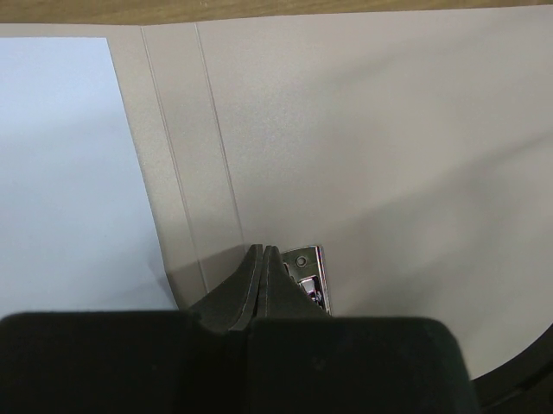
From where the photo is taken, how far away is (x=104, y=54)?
123mm

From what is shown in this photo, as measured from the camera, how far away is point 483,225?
203 mm

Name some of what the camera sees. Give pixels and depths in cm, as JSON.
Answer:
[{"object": "metal clip", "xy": [312, 278], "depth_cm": 15.9}, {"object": "folder", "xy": [389, 155], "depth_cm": 17.0}]

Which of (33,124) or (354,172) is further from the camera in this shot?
(354,172)

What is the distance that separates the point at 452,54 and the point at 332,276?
138 millimetres

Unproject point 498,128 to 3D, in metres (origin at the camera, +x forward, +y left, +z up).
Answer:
(0.202, -0.133, 0.050)

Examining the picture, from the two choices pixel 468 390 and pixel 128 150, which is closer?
pixel 468 390

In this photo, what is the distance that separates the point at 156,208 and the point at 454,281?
170 mm

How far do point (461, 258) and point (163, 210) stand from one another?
0.168 m

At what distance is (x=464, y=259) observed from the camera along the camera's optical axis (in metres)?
0.198

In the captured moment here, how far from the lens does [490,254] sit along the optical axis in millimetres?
207

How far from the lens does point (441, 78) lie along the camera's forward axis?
7.19 inches

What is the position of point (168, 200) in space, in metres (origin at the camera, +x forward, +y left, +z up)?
(0.135, 0.044, 0.004)

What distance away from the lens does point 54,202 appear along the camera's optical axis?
0.122m

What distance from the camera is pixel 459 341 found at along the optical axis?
20.5cm

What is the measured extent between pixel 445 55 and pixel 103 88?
171 mm

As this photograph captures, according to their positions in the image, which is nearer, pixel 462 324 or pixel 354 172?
pixel 354 172

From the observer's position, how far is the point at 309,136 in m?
0.152
